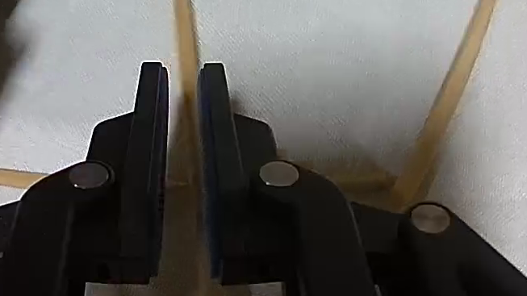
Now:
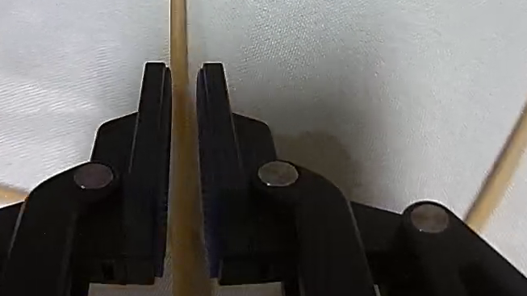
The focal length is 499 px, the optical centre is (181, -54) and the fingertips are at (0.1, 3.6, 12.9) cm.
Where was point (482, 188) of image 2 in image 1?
[430, 111]
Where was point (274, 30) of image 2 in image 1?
out of view
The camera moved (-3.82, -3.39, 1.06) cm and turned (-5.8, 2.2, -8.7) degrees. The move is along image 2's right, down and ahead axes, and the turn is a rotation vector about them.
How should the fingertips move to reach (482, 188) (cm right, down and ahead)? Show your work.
In image 1: (430, 111)
Lens distortion: too large to triangulate
Depth ≈ 13.5 cm
Right of the camera ≈ 10.5 cm
Down from the camera ≈ 8.4 cm
From the fingertips = (right, down, depth) − fingertips = (10.5, 8.4, 13.5) − (0.1, 3.6, 12.9) = (10.4, 4.8, 0.6) cm
Would closing now pinch that exact spot? no
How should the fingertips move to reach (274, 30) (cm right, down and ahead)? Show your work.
In image 1: out of view, so can't triangulate
Depth ≈ 18.1 cm
Right of the camera = (x − centre x) × depth ÷ focal length = (274 − 181) × 18.1 ÷ 499 = 3.4 cm
Down from the camera = (y − centre y) × depth ÷ focal length = (30 − (-54)) × 18.1 ÷ 499 = 3.0 cm
From the fingertips = (right, down, depth) − fingertips = (3.4, 3.0, 18.1) − (0.1, 3.6, 12.9) = (3.3, -0.6, 5.2) cm
Would closing now pinch that exact spot? no
